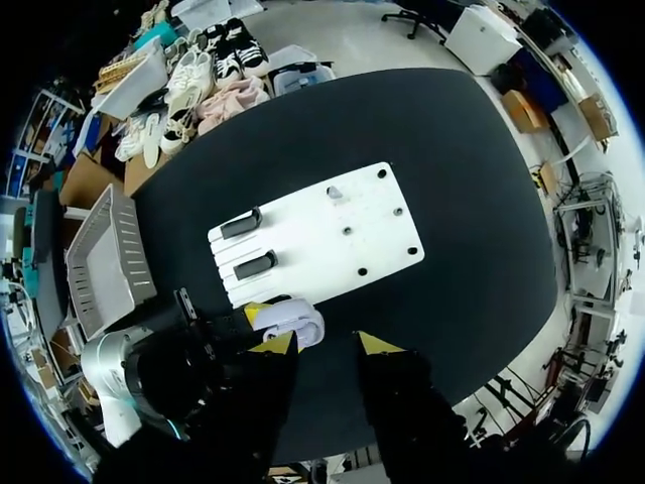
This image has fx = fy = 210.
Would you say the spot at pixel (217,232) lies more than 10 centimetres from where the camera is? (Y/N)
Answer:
Y
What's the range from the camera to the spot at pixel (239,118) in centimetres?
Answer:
Its depth is about 30.2 centimetres.
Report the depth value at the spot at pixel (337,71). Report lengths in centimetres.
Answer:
Estimated at 103.6 centimetres.
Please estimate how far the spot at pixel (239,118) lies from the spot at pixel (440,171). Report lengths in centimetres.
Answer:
About 36.4 centimetres, straight-line.
